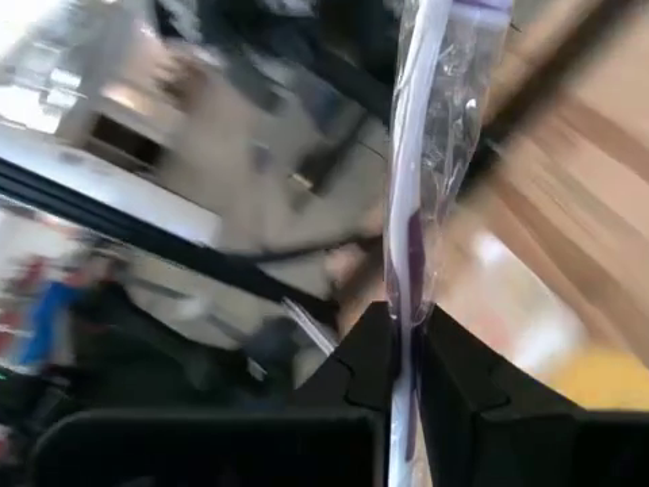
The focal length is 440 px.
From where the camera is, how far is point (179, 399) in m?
1.61

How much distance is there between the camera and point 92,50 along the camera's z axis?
4.18 meters

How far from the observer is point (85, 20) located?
13.423ft

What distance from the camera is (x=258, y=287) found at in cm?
73.4

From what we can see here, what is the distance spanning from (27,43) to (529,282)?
186.71 inches

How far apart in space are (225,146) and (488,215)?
418.1 cm

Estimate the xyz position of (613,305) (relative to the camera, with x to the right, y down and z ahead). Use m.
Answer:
(0.300, 0.064, 0.427)

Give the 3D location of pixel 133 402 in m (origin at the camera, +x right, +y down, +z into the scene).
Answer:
(-0.657, 0.550, 1.556)

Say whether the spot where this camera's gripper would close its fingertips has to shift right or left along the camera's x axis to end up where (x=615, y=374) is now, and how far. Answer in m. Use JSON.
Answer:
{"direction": "right", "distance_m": 0.262}

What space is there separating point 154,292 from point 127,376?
2.69 metres

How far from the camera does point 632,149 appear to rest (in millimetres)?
478

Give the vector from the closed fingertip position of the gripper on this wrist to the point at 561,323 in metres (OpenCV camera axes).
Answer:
(0.244, 0.070, 0.354)

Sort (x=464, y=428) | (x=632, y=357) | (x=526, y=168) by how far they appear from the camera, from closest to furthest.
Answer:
(x=464, y=428) → (x=632, y=357) → (x=526, y=168)

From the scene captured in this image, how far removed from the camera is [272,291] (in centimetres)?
74.6

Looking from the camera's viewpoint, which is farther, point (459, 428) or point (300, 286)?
point (300, 286)

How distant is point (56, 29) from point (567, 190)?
4.71 metres

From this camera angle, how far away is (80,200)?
619 mm

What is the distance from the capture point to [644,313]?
398 millimetres

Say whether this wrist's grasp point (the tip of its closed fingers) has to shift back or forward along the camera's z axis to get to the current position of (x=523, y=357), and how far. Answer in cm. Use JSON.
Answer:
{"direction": "forward", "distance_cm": 37.3}

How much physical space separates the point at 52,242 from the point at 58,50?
1.75m

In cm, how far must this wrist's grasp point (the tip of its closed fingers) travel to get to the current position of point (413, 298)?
1.3

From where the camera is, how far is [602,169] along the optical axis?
50.0 cm

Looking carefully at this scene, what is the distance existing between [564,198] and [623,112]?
124 millimetres

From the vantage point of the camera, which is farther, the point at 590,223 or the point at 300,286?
the point at 300,286

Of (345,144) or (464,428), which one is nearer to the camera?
(464,428)

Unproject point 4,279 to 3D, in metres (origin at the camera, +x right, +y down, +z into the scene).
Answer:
(-2.941, 0.333, 4.257)

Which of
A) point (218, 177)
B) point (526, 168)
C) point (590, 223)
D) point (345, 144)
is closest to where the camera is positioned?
point (590, 223)
